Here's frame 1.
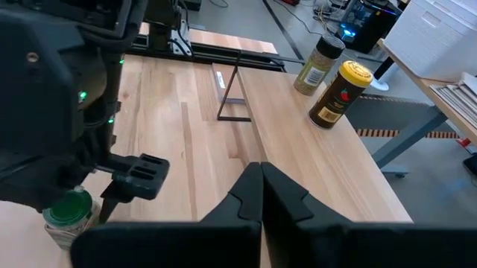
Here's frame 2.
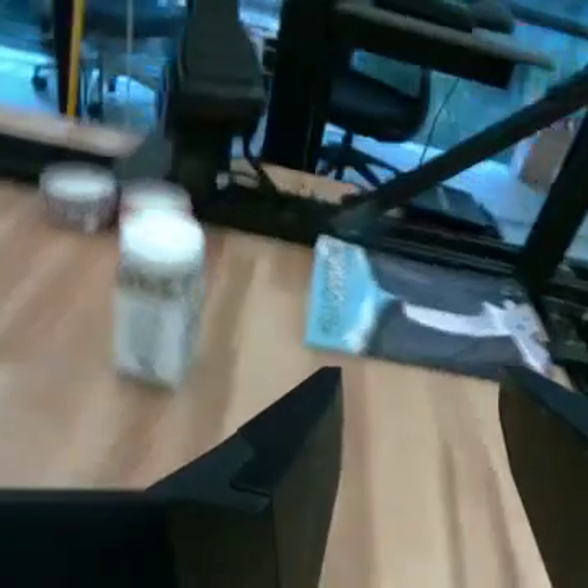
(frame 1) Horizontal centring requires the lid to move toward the left.
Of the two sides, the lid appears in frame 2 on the left.
